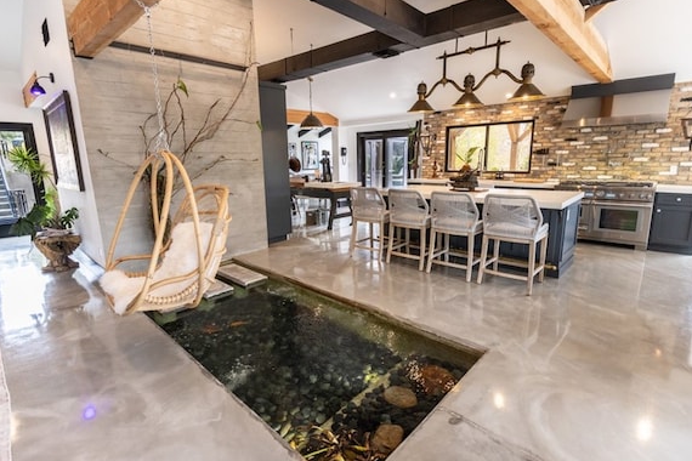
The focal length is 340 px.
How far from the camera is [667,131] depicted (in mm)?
4928

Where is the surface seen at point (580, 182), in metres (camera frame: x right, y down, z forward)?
(3.65, -0.75, 5.25)

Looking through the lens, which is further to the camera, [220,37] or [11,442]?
[220,37]

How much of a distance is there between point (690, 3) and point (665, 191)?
7.37 feet

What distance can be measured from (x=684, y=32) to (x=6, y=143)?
10550 millimetres

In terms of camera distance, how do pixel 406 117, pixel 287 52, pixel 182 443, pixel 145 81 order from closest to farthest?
pixel 182 443 < pixel 145 81 < pixel 287 52 < pixel 406 117

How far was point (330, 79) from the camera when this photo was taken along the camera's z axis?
25.7 feet

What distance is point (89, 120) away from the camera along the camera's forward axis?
11.4 ft

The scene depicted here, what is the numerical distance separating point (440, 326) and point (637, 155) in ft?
16.1

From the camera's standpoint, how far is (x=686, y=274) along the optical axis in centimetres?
383

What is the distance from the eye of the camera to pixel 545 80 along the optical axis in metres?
5.65

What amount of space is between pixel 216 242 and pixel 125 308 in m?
0.65

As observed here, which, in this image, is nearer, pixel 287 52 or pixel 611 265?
pixel 611 265

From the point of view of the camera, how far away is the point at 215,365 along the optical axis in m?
2.41

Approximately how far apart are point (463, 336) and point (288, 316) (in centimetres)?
152

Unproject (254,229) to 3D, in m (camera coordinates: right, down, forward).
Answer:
(-1.35, -0.01, 5.01)

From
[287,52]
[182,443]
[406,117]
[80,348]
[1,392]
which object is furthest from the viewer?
[406,117]

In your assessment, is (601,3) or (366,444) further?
(601,3)

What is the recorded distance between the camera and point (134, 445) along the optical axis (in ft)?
5.54

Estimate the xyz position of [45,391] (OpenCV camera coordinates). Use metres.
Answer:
(-1.84, 0.98, 2.11)

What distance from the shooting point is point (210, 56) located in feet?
13.9

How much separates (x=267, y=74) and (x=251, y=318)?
531cm

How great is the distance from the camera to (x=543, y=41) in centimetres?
495
